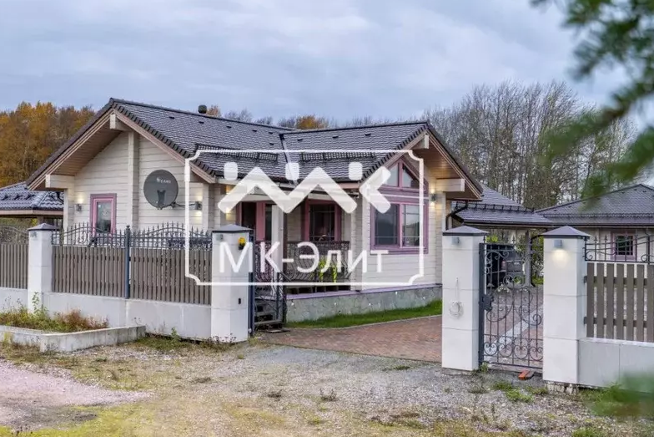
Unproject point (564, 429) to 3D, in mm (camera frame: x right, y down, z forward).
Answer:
(2557, 2277, 7852)

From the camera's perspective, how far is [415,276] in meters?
20.9

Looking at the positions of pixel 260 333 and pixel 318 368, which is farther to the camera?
pixel 260 333

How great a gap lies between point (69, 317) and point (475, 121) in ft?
106

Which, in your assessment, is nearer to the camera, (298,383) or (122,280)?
(298,383)

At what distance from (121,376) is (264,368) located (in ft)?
6.97

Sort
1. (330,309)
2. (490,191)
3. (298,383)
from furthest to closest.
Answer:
(490,191) > (330,309) > (298,383)

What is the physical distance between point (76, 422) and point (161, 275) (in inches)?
233

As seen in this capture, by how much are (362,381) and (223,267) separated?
12.5 feet

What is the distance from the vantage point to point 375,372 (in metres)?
10.6

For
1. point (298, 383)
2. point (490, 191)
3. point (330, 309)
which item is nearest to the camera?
point (298, 383)

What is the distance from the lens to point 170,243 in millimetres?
13561

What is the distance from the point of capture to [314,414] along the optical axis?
27.5 ft

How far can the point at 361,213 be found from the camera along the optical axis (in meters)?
18.7

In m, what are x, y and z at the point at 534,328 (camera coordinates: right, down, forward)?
(4.73, 2.51, 16.59)

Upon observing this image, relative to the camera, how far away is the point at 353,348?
41.9 ft

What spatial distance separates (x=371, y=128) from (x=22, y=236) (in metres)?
9.94

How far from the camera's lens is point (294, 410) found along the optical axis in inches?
335

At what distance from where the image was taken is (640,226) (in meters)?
29.1

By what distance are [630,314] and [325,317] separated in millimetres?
8569

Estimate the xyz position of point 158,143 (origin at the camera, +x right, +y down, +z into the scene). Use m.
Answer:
(-4.11, -1.83, 17.39)

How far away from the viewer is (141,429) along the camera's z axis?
754 centimetres

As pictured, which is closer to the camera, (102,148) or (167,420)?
(167,420)
